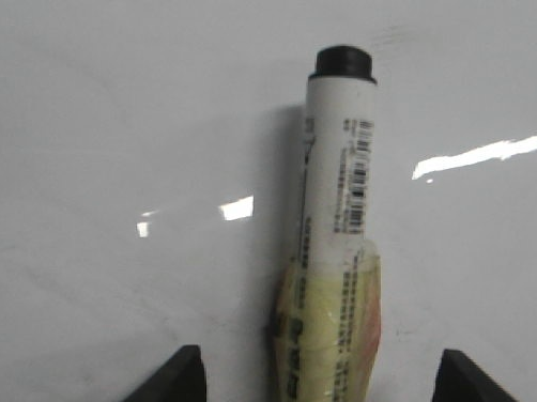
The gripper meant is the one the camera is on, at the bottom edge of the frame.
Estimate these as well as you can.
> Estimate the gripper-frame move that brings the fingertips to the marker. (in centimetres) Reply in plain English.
0.2 cm to the right, 1.9 cm up and 0.2 cm forward, gripper frame.
